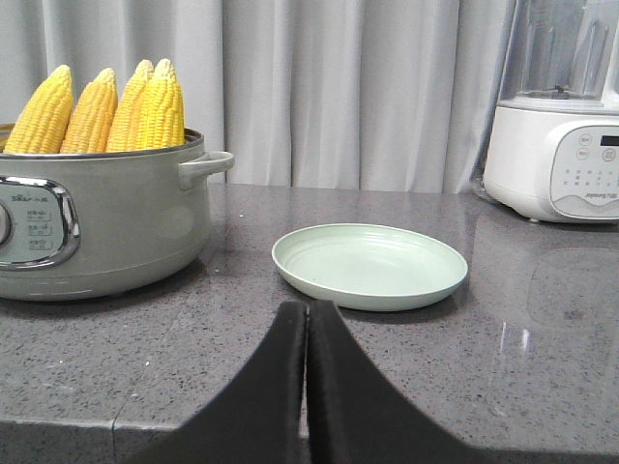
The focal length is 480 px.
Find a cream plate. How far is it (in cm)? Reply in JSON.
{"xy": [360, 266], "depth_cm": 52.1}
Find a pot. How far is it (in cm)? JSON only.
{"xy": [95, 224], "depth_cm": 39.0}
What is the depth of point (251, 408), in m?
0.071
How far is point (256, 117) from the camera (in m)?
0.883
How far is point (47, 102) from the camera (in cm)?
51.6
